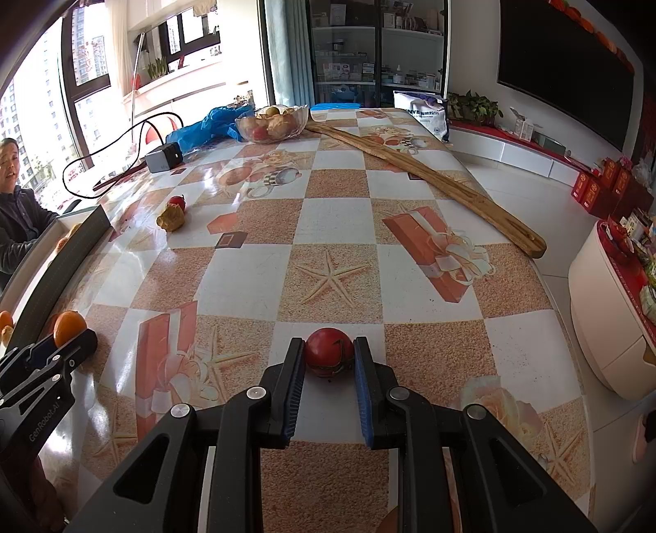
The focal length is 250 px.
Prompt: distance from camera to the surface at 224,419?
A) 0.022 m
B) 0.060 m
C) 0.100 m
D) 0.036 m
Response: B

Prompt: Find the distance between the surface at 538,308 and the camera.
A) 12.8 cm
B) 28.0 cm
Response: A

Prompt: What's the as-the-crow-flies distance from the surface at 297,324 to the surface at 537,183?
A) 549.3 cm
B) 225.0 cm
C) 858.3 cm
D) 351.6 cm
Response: B

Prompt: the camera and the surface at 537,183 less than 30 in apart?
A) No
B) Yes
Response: A

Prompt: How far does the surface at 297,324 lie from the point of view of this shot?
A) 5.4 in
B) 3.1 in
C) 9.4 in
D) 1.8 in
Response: A

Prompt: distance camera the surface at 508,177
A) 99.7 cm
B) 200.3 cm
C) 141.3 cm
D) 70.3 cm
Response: C

